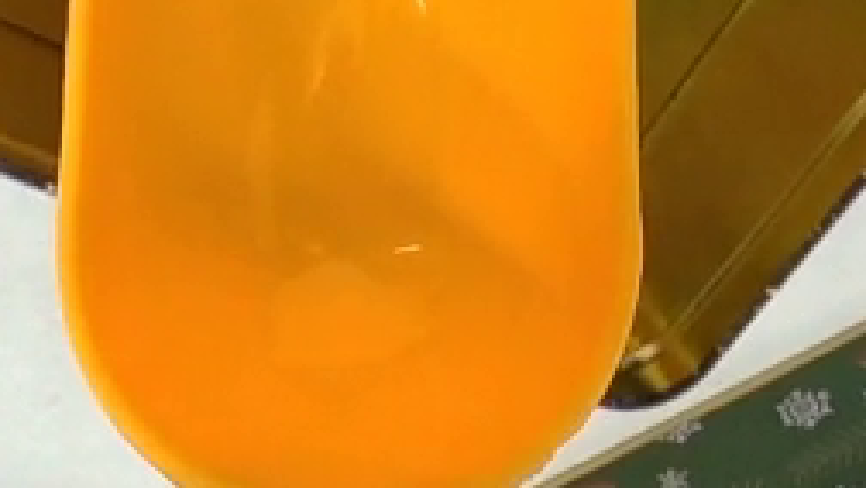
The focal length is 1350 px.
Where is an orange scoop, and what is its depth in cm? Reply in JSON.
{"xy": [345, 56], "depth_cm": 12.9}
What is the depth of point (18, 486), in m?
0.26
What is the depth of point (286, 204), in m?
0.13
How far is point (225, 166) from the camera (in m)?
0.13
